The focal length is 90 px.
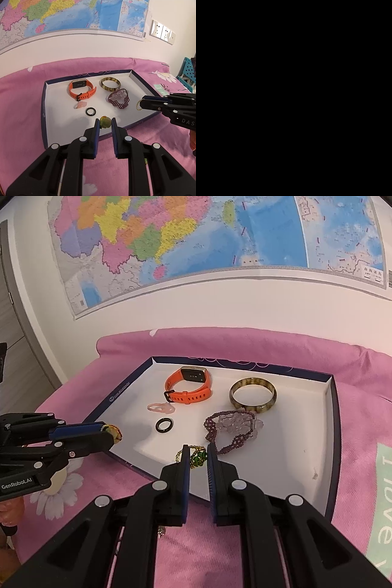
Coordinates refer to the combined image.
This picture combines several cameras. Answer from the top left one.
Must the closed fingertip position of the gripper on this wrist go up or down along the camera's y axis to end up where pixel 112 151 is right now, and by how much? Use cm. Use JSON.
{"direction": "down", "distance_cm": 6.5}

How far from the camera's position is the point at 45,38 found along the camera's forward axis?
0.226 m

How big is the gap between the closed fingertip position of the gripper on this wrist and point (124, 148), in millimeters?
63

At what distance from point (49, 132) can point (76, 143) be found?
0.398ft

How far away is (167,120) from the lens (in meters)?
0.201

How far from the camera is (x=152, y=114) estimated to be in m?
0.179

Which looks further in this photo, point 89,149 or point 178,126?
point 178,126

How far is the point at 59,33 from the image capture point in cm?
23.3

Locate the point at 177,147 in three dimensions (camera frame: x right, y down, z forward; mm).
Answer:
(192, 125, 141)

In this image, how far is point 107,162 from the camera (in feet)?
0.437

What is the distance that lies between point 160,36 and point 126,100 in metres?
0.424

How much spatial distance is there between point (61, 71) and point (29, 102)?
16.0 centimetres

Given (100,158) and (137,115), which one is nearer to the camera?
(100,158)

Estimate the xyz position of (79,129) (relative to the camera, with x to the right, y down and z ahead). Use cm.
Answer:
(-3.7, 6.2, 17.5)

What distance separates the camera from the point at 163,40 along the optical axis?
0.348 m

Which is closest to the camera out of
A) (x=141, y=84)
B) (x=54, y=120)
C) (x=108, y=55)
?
(x=54, y=120)

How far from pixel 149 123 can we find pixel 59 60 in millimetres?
351

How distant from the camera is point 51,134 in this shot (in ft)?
0.517

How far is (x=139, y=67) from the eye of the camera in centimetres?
40.8

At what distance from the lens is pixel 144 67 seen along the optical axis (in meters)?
0.420

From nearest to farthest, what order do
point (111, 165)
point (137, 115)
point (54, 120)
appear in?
point (111, 165) < point (54, 120) < point (137, 115)

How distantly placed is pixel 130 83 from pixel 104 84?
3.64 inches

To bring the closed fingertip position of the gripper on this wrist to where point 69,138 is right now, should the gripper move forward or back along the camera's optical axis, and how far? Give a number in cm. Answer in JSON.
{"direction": "forward", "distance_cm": 2.8}

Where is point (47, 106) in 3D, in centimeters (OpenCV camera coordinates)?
(-12.4, 2.2, 20.4)

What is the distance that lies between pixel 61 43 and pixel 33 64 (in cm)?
13.0

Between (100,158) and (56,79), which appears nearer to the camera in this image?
(100,158)

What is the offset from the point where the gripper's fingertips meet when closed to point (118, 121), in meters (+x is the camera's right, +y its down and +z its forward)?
(0.034, 0.018, 0.065)
